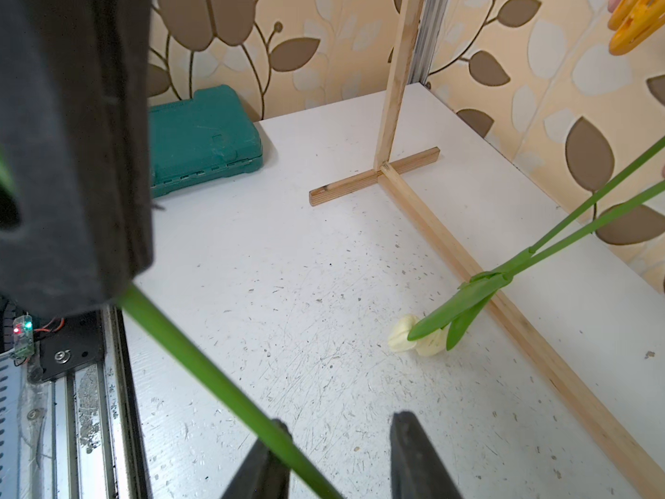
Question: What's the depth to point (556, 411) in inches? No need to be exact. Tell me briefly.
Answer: About 14 inches from the camera.

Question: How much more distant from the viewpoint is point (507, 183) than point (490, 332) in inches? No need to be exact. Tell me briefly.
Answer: Something like 7 inches.

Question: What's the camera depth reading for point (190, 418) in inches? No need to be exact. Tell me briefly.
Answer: Roughly 14 inches.

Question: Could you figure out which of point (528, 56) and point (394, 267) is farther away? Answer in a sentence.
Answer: My answer is point (528, 56).

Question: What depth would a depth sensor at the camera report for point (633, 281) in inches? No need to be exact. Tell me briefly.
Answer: 19 inches.

